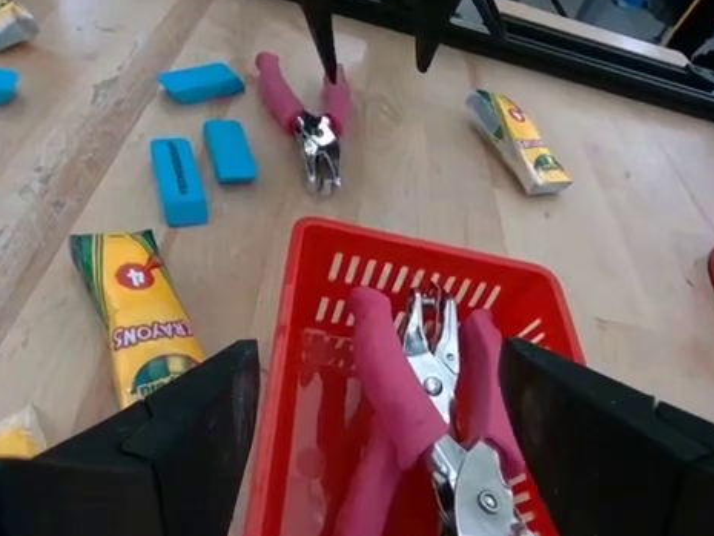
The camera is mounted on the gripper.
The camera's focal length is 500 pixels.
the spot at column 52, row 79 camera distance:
29.5 cm
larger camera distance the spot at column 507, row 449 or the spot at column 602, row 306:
the spot at column 602, row 306
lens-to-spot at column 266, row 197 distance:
27.9 cm
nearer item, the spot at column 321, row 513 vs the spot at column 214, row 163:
the spot at column 321, row 513
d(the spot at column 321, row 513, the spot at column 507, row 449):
7.8 cm
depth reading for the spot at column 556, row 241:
32.6 cm
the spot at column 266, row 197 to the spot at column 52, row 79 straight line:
15.7 cm
